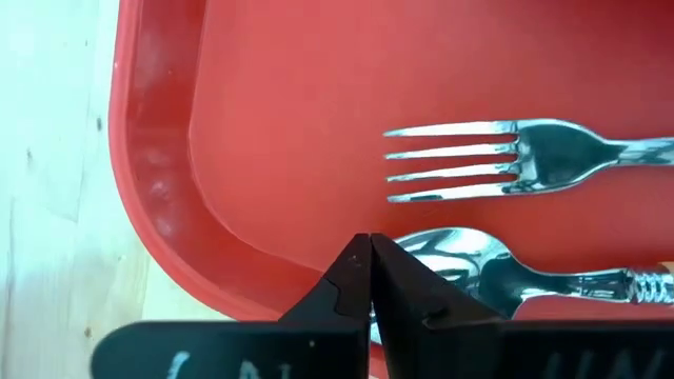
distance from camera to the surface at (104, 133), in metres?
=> 0.172 m
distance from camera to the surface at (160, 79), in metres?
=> 0.148 m
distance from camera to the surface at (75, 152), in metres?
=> 0.179 m
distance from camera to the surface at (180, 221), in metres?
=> 0.157 m
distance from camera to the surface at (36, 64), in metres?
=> 0.178 m
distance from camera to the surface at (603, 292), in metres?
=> 0.121 m
